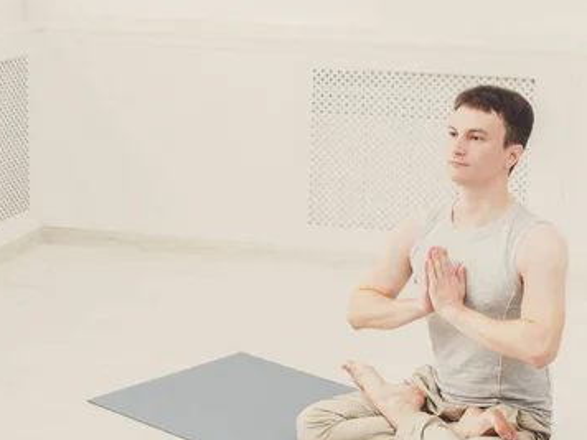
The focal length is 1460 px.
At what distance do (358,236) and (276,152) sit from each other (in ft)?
1.22

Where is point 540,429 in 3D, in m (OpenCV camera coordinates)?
(0.47, 0.40, 2.80)

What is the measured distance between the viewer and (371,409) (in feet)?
9.72

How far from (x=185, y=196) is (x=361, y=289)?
1.87 m

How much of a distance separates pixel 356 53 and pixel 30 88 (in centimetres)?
107

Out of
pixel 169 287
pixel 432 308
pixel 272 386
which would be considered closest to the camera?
pixel 432 308

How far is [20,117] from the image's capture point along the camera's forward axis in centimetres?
468

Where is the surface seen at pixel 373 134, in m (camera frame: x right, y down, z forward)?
(0.25, -0.26, 4.54)

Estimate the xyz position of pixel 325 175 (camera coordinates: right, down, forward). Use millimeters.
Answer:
(101, -140, 4612)

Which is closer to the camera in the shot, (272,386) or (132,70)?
(272,386)

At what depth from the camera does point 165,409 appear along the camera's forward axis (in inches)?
126

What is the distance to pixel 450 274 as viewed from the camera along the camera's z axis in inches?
108

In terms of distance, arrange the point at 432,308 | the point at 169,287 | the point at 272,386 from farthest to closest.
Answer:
the point at 169,287
the point at 272,386
the point at 432,308

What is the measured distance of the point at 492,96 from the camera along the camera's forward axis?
2.77 meters

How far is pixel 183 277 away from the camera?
4.42 metres

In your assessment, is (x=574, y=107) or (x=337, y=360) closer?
(x=337, y=360)

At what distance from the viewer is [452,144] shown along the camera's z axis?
9.09ft

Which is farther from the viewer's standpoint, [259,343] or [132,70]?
[132,70]

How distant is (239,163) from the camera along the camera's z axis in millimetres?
4679

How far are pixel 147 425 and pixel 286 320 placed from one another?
938mm

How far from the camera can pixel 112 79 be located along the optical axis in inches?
186

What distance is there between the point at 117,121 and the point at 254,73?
19.3 inches

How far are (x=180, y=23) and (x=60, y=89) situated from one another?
0.47m
